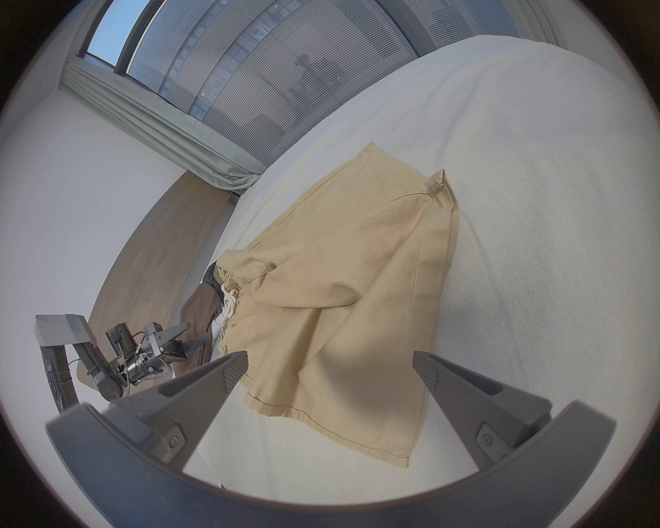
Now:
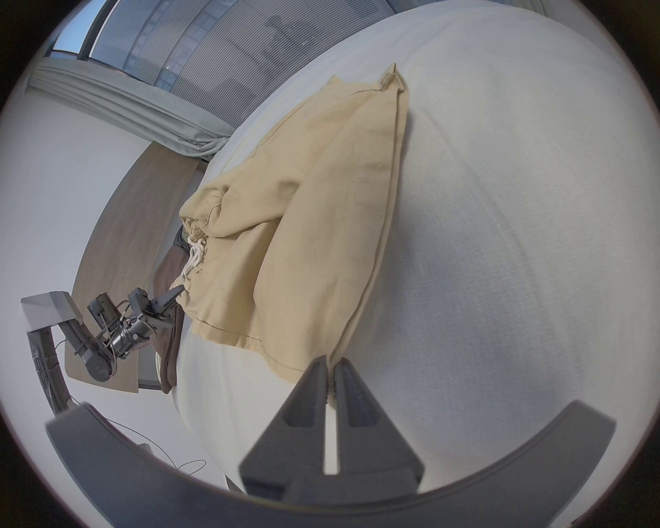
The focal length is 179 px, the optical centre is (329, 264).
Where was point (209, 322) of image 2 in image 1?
[261, 399]
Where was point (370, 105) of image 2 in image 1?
[423, 224]
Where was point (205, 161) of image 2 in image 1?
[236, 194]
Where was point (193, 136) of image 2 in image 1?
[227, 170]
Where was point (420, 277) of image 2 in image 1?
hidden
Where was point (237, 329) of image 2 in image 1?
[283, 401]
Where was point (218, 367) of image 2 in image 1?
[254, 419]
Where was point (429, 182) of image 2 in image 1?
[466, 307]
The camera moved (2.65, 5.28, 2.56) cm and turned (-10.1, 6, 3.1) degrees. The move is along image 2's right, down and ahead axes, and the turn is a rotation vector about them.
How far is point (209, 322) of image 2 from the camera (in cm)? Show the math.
Same point in image 1: (261, 399)
Lens distortion: too large to triangulate
Depth ~ 12.7 cm
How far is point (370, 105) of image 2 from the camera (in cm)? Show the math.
Same point in image 1: (423, 224)
Lens distortion: too large to triangulate
Depth ~ 9.3 cm
